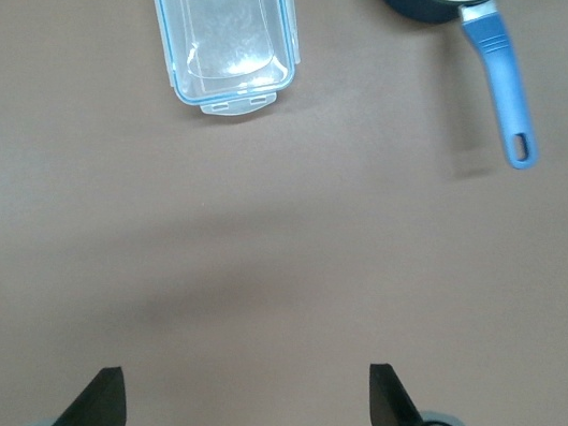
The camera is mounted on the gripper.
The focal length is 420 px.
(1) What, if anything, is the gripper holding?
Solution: Nothing
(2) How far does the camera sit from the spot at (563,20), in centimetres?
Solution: 49.3 centimeters
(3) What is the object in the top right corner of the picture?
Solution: It is a pan with a blue handle, only partly in view.
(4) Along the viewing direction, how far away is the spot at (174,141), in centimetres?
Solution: 51.2 centimeters
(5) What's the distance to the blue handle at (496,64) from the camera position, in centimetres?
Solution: 41.6 centimeters
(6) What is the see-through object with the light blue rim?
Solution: A clear plastic container
